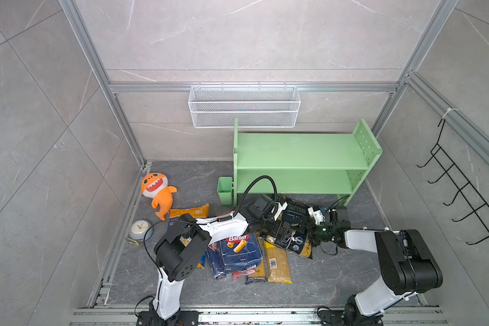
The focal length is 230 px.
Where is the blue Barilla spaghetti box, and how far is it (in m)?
(218, 271), 0.826 m
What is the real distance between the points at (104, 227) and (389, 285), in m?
0.993
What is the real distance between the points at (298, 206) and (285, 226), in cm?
16.7
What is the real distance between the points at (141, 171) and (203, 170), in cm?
35.7
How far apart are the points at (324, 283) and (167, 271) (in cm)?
60.0
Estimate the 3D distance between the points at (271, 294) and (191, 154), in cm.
79.2
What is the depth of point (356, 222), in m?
0.998
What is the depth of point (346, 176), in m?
1.005
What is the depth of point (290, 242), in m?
0.864
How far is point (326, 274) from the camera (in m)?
0.856
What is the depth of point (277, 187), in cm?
80.7
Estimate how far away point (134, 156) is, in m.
1.202
